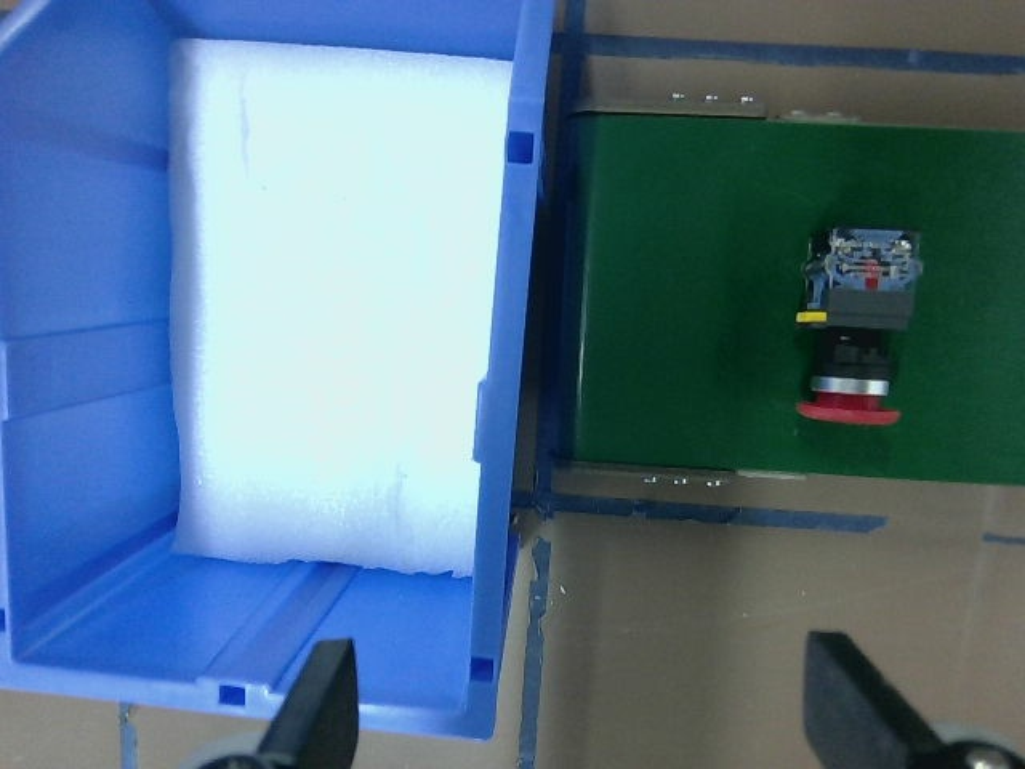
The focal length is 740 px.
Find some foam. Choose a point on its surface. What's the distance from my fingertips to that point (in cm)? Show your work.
Where the fingertips would meet: pixel (574, 653), depth ~ 16.0 cm
Foam: pixel (337, 172), depth ~ 35.9 cm
Ahead = object depth - fingertip depth = 35.9 - 16.0 = 19.9 cm
Right of the fingertips ~ -9.9 cm
Down from the fingertips ~ -16.1 cm
Distance = sqrt(ahead**2 + right**2 + down**2) = sqrt(19.9**2 + (-9.9)**2 + (-16.1)**2) = 27.4 cm
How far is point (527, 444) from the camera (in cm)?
40.1
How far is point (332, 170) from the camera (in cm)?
35.9
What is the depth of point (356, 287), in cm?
36.5
